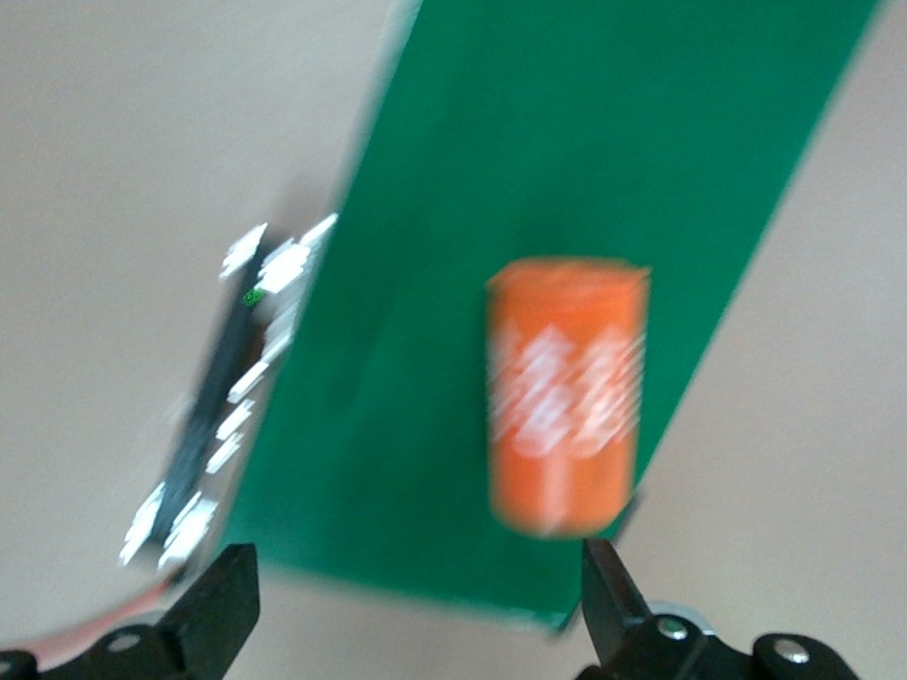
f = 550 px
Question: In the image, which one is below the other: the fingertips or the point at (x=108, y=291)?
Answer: the fingertips

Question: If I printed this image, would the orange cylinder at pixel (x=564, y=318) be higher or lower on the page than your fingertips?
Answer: higher

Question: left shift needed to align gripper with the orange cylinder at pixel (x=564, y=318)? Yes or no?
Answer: no

